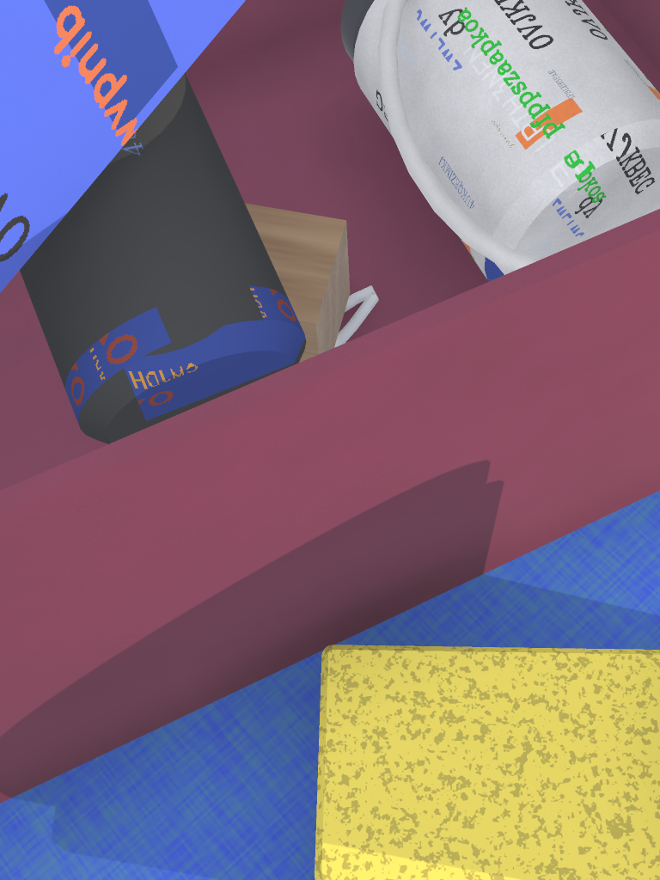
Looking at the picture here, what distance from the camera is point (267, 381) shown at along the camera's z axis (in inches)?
8.20

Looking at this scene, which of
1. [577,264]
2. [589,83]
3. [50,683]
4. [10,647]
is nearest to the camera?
[577,264]

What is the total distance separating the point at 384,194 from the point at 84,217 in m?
0.171

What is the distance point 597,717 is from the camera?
0.310 meters

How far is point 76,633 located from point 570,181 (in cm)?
20.2

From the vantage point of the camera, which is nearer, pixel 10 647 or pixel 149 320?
pixel 10 647

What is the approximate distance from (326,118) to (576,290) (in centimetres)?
25.9

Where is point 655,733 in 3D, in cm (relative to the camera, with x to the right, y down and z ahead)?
(9.1, 8.2, 30.8)

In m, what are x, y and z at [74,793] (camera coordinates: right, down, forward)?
(-0.079, 0.110, 0.341)

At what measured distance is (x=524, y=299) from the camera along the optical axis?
219mm

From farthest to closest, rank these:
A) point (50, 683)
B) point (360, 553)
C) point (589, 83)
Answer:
point (589, 83)
point (360, 553)
point (50, 683)

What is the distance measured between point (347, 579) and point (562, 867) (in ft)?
0.313

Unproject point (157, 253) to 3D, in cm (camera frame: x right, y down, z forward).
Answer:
(-4.6, -5.0, 29.2)

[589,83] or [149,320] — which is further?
[589,83]

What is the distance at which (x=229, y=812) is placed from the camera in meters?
0.337

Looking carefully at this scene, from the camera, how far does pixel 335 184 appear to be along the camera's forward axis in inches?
17.40

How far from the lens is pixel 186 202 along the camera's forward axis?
0.301 m

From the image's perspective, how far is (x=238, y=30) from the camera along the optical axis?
1.533 ft

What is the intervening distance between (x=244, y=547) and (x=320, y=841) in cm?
9.4

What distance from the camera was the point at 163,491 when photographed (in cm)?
21.9

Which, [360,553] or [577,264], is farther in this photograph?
[360,553]

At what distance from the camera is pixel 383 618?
1.177 ft

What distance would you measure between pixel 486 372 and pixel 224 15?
0.131 meters
